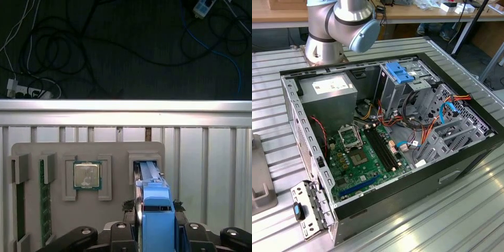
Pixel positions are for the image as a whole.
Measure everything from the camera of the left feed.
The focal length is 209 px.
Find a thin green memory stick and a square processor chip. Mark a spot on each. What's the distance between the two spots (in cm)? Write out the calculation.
Thin green memory stick: at (46, 199), depth ≈ 26.3 cm
Square processor chip: at (87, 175), depth ≈ 26.6 cm
Gap across the image ≈ 6.1 cm
Depth gap = 26.6 - 26.3 = 0.3 cm
Total distance = sqrt(gap across the image^2 + depth gap^2) = sqrt(6.1^2 + 0.3^2) = 6.1 cm
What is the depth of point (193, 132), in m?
0.287
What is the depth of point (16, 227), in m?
0.267
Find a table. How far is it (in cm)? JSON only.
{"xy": [231, 174], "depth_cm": 28.9}
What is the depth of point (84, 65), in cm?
108.8
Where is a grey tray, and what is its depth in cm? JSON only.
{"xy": [117, 152], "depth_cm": 27.9}
